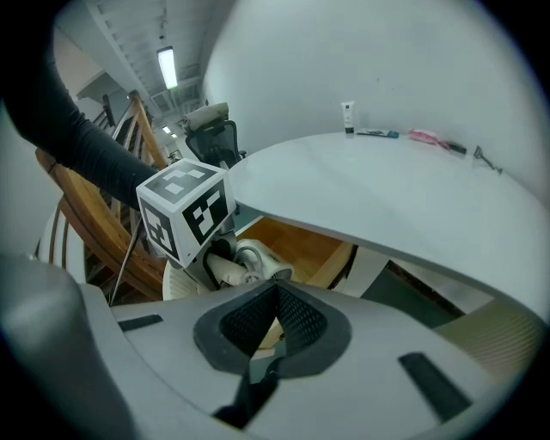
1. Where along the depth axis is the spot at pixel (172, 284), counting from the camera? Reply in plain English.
The camera sees the spot at pixel (172, 284) at a depth of 6.0 in.
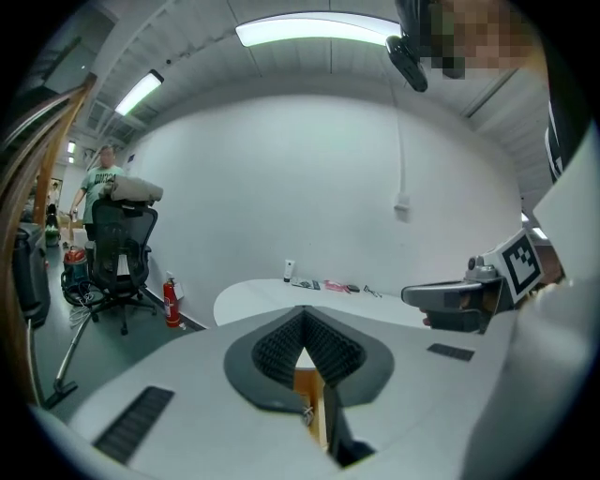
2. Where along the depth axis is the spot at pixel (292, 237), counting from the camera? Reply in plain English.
The camera sees the spot at pixel (292, 237) at a depth of 33.2 in.
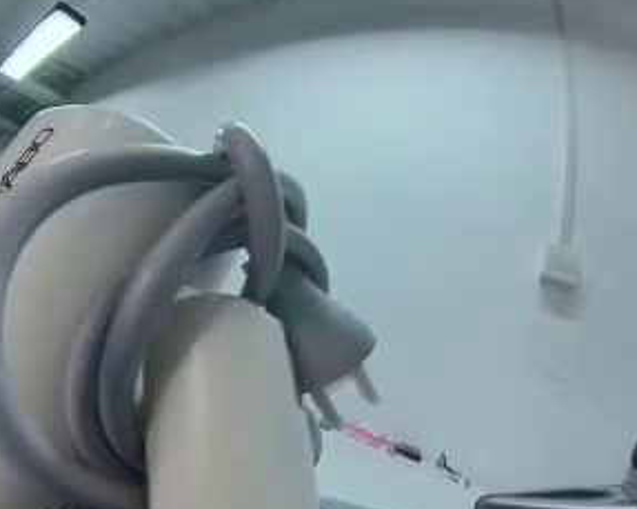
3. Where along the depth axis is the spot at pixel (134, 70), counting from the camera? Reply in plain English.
The camera sees the spot at pixel (134, 70) at a depth of 78.4 in.
